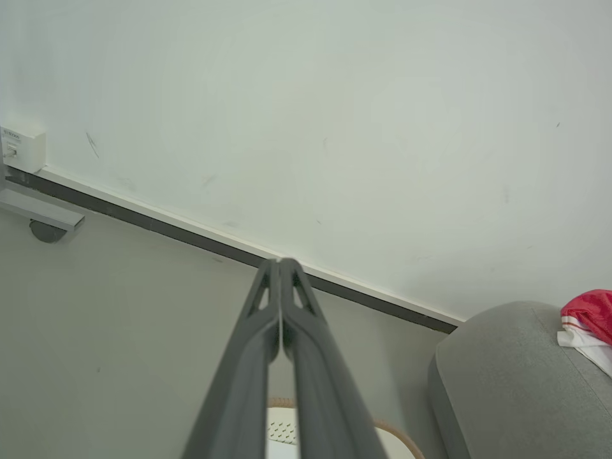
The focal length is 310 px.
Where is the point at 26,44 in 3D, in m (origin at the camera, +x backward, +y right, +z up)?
(-0.524, -0.528, 0.356)

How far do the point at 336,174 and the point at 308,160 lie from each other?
2.81 inches

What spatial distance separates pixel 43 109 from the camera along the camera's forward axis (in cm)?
58.7

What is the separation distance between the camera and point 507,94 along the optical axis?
24.44 inches

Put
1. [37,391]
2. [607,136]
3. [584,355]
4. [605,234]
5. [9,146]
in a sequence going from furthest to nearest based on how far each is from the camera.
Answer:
[605,234], [607,136], [9,146], [584,355], [37,391]

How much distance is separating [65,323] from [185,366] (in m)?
0.223

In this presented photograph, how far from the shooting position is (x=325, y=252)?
81.0 centimetres

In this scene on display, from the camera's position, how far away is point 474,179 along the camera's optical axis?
2.335ft

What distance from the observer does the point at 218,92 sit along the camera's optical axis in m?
0.594

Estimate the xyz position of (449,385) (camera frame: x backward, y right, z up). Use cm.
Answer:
(-62.7, 28.6, -31.2)

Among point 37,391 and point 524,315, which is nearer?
point 37,391

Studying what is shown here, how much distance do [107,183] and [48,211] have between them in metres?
0.152

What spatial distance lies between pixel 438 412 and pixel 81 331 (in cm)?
71.1

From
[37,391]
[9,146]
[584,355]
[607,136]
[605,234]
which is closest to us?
[37,391]

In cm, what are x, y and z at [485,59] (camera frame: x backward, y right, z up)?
(-58.8, 32.0, 30.4)

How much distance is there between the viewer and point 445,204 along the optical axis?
74.4 cm

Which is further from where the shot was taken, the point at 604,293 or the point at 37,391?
the point at 604,293

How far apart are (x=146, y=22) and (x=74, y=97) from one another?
0.715 feet

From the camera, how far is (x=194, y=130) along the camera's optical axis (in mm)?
630

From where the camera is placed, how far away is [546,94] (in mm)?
623

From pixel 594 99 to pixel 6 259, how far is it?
3.828ft

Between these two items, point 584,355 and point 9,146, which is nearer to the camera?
point 584,355

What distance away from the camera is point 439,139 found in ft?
2.177
